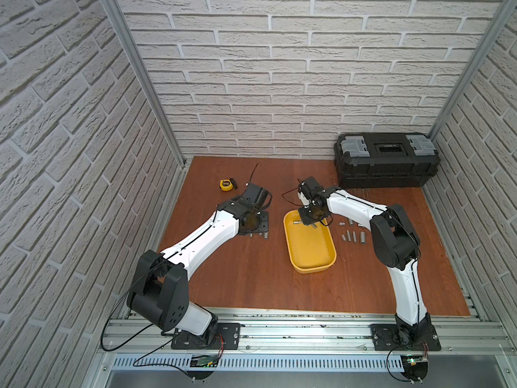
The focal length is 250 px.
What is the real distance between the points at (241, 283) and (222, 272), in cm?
8.3
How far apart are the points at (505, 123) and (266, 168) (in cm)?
91.0
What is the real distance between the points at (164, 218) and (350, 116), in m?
0.929
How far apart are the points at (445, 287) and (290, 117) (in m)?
0.875
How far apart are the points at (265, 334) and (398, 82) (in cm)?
101.8
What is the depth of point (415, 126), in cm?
112.0
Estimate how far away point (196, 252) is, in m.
0.481
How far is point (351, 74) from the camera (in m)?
0.933
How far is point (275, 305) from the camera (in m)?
0.821
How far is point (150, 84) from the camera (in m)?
0.937
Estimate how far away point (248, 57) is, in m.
0.886
